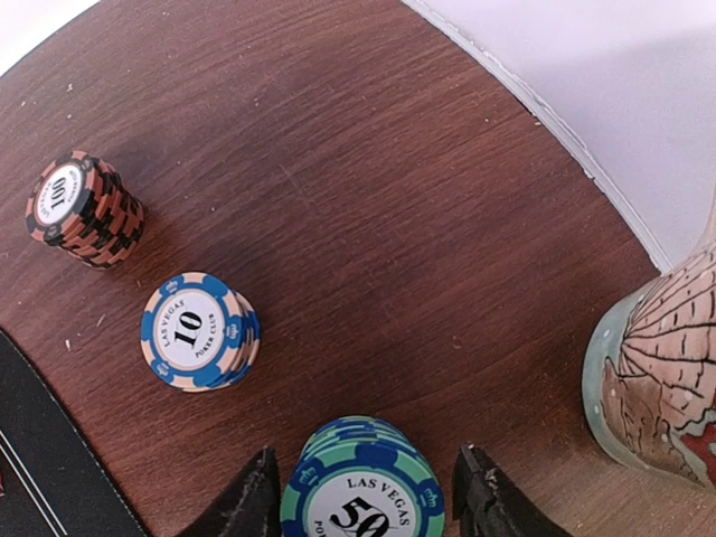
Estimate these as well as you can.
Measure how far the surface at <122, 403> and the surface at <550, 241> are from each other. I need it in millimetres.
Close to 189 mm.
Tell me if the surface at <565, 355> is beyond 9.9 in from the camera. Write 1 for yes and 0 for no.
0
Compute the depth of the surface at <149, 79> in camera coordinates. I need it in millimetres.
It's roughly 186 mm from the lens.
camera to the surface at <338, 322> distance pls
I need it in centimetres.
13.6 cm.
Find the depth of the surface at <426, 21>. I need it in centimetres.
That's 18.9 cm.
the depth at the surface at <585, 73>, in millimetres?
179 mm from the camera.
